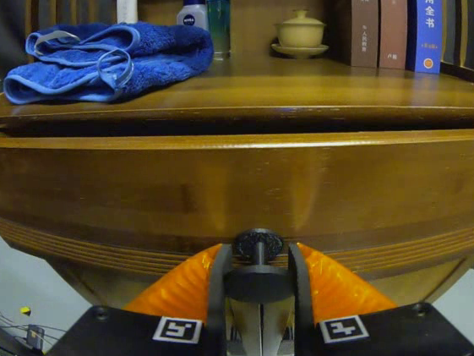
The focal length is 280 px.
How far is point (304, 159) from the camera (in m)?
0.12
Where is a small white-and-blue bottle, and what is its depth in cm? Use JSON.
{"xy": [192, 10], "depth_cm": 38.2}
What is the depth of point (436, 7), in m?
0.26
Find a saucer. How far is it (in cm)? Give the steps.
Position in the image: (300, 52)
Opposite edges: (274, 50), (325, 51)
Size in pixels = √((325 - 274)² + (51 - 50)²) = 51 px
Physical size ≈ 7.5 cm
Distance = focal length · physical size / size in pixels = 280 · 7.5 / 51 = 41.2 cm
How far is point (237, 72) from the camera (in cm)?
27.6
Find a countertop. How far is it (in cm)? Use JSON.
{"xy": [307, 93], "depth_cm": 18.2}
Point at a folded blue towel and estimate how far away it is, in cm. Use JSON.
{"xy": [108, 62], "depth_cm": 18.8}
